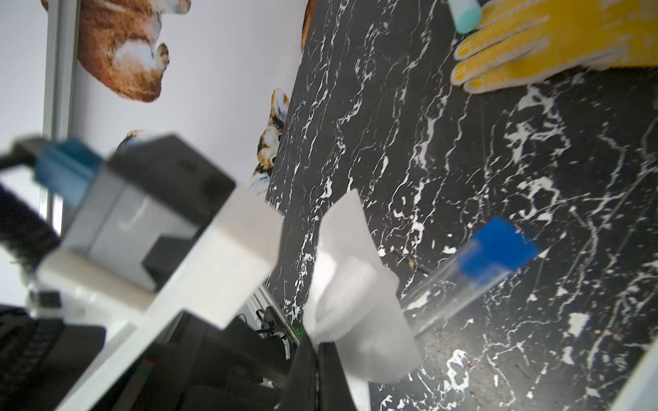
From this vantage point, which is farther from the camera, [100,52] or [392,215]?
[100,52]

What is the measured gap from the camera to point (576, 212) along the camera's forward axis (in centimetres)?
20.5

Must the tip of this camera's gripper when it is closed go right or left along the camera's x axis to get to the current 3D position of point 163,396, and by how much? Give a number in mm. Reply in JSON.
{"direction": "left", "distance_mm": 56}

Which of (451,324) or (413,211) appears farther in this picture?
(413,211)

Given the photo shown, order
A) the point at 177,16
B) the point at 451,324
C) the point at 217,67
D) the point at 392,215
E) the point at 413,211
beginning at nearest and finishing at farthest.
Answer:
1. the point at 451,324
2. the point at 413,211
3. the point at 392,215
4. the point at 177,16
5. the point at 217,67

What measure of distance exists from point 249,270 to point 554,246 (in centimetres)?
28.2

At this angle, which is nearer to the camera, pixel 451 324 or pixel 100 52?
pixel 451 324

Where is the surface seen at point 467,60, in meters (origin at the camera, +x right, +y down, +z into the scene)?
(0.177, -0.165, 0.275)

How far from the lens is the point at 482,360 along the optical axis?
24.5 centimetres

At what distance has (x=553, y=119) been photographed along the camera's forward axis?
0.221 m

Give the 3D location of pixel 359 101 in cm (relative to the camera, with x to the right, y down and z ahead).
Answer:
(7.2, -17.8, 41.0)

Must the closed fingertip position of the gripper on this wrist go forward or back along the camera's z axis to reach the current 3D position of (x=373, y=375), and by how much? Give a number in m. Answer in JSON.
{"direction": "forward", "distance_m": 0.021}

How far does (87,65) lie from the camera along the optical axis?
0.400m

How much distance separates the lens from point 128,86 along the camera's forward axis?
1.439ft

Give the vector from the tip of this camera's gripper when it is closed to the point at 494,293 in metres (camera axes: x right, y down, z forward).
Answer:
(0.184, 0.033, 0.147)

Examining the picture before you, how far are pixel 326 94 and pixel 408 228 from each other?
316 mm

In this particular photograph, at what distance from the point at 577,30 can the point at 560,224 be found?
16.0 centimetres

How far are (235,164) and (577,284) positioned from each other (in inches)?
24.77

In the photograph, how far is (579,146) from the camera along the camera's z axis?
0.207 meters

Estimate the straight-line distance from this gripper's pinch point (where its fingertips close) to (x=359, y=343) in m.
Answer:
0.018

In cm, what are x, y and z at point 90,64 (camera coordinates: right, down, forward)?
(-40.1, -23.5, 40.2)

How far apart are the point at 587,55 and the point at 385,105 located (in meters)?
0.214

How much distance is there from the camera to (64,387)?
0.254 feet

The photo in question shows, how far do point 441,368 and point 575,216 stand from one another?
0.664 feet

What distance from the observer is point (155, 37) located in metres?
0.439

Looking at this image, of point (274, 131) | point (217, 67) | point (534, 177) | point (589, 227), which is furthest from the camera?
point (274, 131)

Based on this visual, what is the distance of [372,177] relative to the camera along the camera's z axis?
37.4 centimetres
